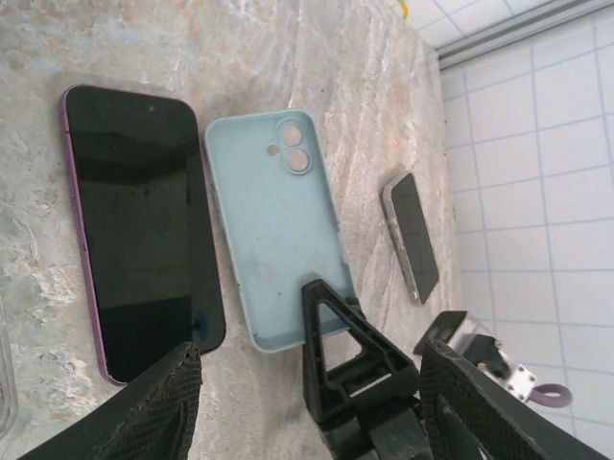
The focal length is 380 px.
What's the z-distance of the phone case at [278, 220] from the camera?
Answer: The phone case at [278, 220] sits 9.7 in from the camera.
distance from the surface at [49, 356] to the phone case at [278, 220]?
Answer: The direct distance between the surface at [49, 356] and the phone case at [278, 220] works out to 5.5 in.
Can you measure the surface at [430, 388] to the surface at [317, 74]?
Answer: In the real scene, the surface at [430, 388] and the surface at [317, 74] are separated by 12.1 in, point to point.
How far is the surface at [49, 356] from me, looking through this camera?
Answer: The range from the camera to the surface at [49, 356] is 6.4 in.
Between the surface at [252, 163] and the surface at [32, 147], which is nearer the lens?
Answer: For the surface at [32, 147] versus the surface at [252, 163], closer to the camera is the surface at [32, 147].
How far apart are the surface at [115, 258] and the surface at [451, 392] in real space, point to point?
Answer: distance from the surface at [115, 258] to the surface at [451, 392] is roughly 6.4 in
